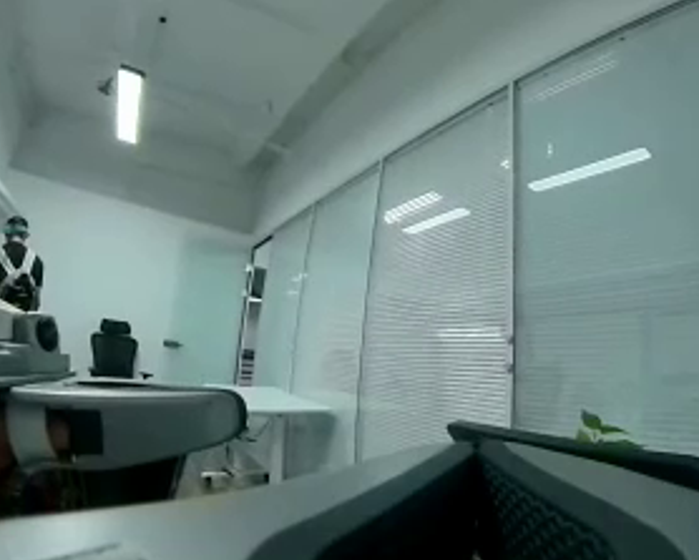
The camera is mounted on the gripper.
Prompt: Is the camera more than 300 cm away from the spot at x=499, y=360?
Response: nope

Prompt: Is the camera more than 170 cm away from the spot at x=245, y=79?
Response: yep

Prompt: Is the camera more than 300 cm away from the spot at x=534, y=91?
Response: nope

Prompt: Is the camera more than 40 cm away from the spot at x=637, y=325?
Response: yep

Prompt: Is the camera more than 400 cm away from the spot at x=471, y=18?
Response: nope

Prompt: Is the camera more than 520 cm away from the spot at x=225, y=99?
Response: nope

